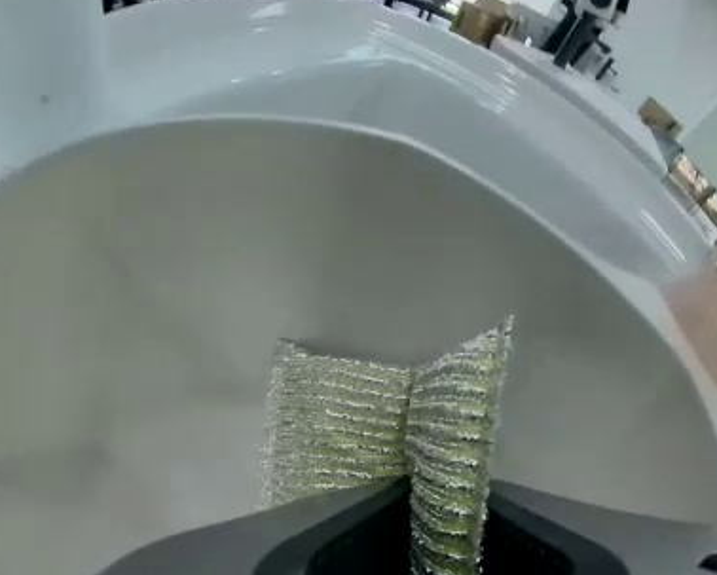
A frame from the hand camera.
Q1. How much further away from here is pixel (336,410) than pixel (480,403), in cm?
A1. around 3.6 centimeters

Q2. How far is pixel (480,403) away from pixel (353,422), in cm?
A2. around 5.4 centimeters

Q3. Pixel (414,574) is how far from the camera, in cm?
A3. around 6.8 centimeters

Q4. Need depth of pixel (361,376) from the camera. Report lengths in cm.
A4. around 11.1 centimeters

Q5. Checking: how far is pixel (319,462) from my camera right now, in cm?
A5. around 10.5 centimeters

